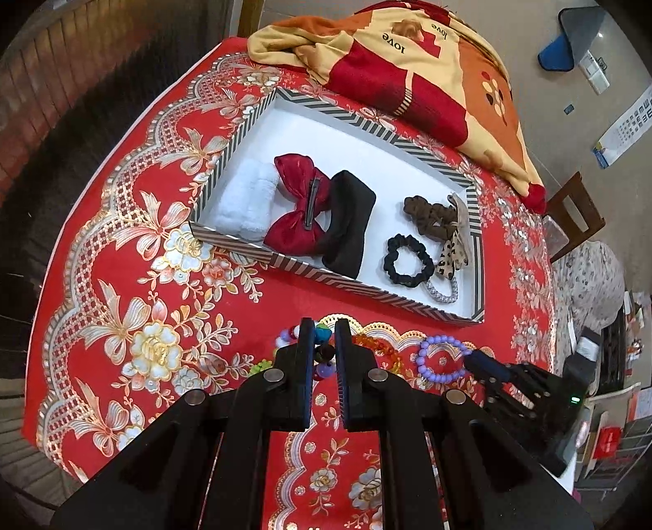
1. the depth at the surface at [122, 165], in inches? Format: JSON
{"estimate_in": 8.3}
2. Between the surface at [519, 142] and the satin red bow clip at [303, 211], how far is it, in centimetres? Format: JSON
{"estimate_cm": 65.7}
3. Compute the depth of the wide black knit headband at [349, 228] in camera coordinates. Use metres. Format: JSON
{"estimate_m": 0.226}
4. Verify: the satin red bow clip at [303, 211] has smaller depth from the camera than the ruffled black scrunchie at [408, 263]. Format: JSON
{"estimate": true}
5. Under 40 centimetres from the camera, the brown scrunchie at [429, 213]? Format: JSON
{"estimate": true}
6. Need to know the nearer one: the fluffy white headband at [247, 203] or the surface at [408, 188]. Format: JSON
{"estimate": "fluffy white headband at [247, 203]"}
